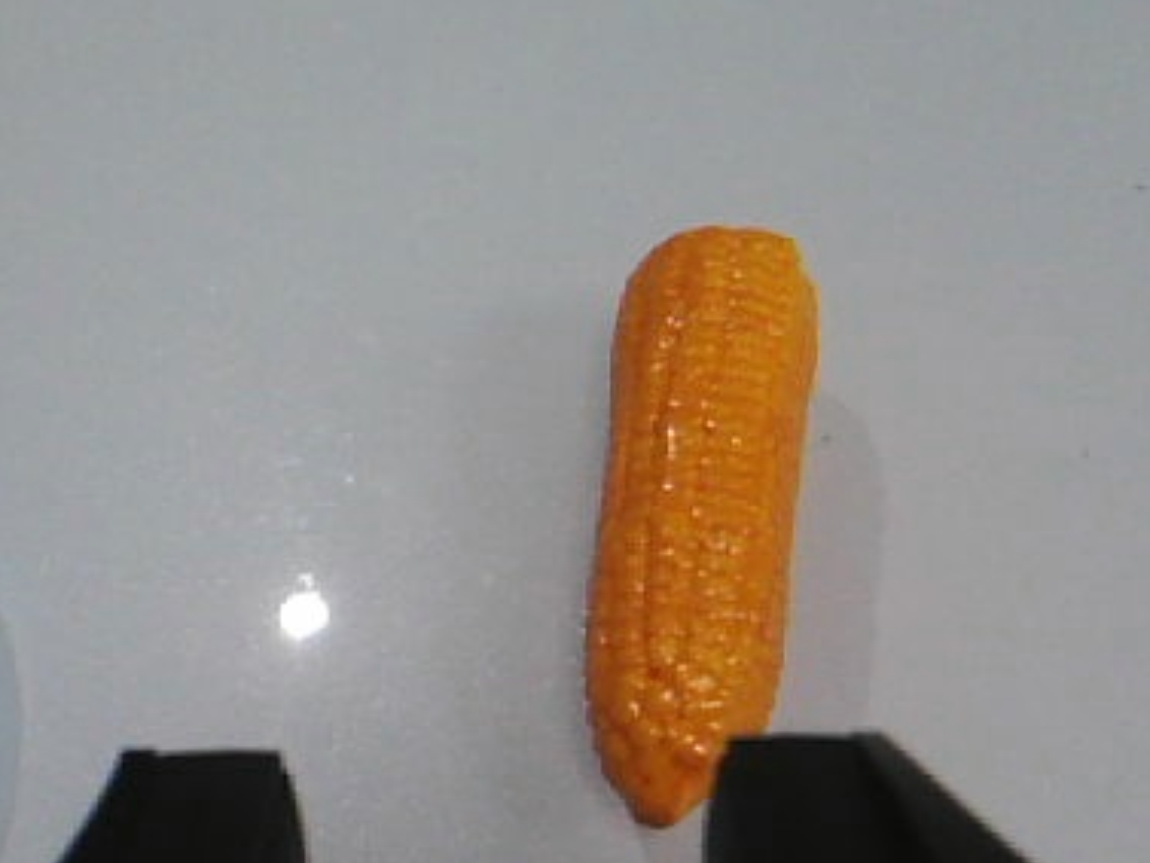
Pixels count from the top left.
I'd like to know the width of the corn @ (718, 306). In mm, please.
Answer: Best guess: 38 mm.
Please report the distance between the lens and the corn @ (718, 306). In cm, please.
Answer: 31.8 cm or so.
